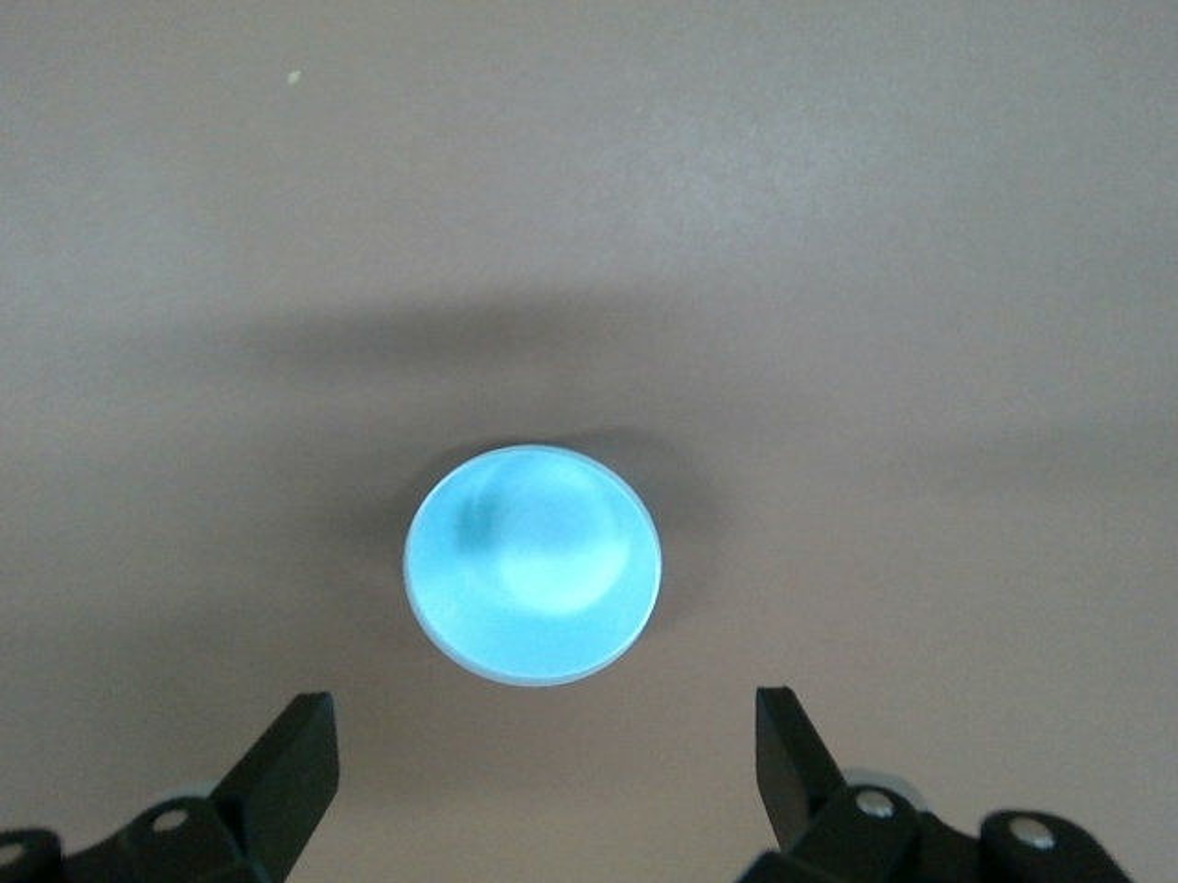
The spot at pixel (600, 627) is 24 mm above the work surface.
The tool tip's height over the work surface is 205 mm.
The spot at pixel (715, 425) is 0 mm above the work surface.
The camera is 347 mm above the work surface.
